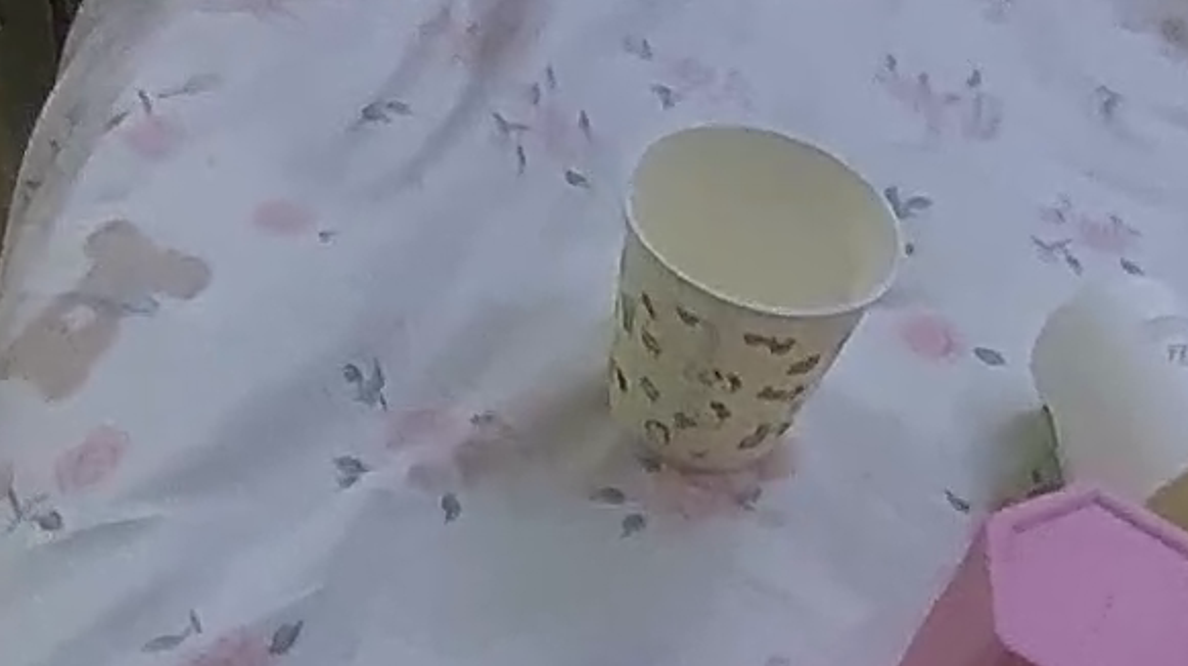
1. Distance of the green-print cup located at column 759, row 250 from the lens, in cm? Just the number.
29.5
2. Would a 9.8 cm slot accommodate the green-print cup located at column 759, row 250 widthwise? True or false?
true
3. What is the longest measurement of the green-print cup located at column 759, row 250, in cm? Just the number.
8.8
